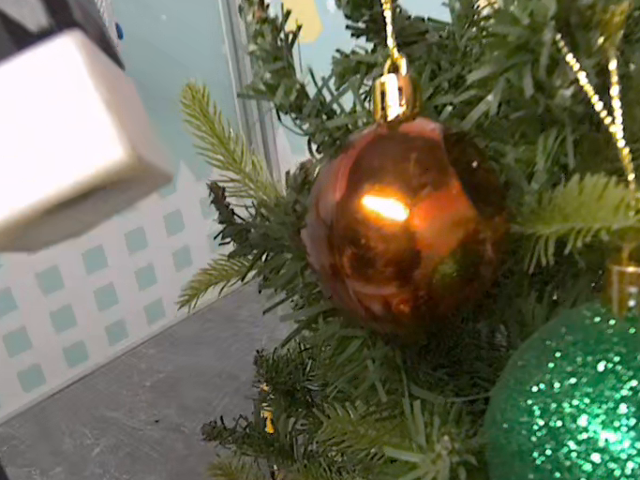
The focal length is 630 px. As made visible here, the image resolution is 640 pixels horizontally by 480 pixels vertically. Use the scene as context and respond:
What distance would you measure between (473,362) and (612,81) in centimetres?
7.0

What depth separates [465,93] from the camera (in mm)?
162

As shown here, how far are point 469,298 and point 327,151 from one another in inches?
2.29

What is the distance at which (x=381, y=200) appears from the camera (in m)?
0.139

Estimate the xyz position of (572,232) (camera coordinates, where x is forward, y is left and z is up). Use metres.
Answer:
(0.125, -0.048, 0.000)

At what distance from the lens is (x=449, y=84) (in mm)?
182

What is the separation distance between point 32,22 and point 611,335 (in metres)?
0.107

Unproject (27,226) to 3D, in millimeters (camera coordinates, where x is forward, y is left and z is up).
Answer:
(101, 48, 2)

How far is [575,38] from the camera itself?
129 mm

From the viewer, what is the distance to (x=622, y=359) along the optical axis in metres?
0.109

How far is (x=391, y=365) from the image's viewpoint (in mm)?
179

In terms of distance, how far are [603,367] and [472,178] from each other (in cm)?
4.7

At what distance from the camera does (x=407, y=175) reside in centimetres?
13.9

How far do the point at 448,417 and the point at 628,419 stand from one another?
44mm

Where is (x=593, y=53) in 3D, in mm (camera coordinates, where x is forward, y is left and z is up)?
(126, -50, 30)

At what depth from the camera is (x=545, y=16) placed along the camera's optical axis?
0.436 feet

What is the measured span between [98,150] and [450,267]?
78mm

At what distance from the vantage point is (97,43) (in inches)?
4.28
